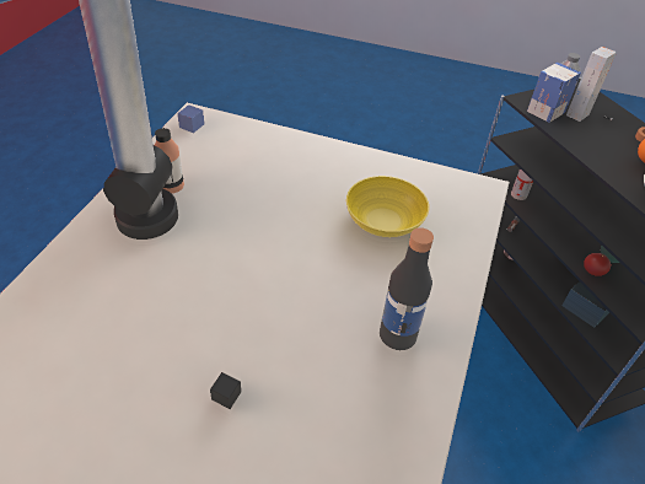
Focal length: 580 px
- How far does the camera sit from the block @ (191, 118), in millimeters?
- The block @ (191, 118) sits about 1281 mm away.
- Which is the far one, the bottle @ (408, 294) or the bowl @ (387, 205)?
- The farther one is the bowl.
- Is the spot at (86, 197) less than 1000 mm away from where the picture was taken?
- no
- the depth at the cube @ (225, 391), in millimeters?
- Roughly 837 mm from the viewpoint.
